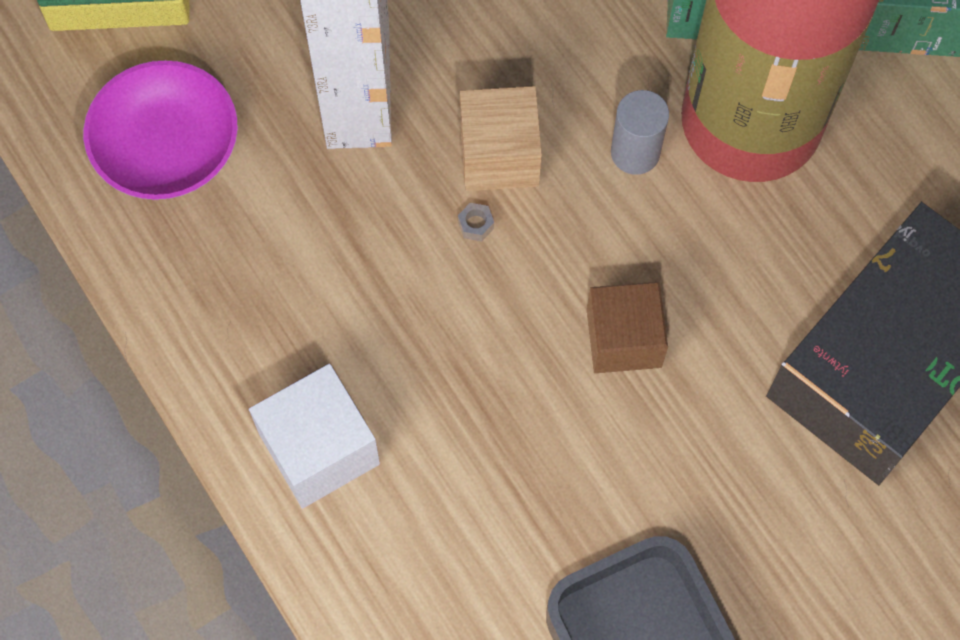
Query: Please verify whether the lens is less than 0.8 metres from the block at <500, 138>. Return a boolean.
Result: false
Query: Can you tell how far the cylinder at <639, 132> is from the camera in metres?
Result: 1.044 metres
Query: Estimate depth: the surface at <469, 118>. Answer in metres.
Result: 1.055 metres
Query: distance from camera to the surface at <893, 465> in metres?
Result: 0.986 metres
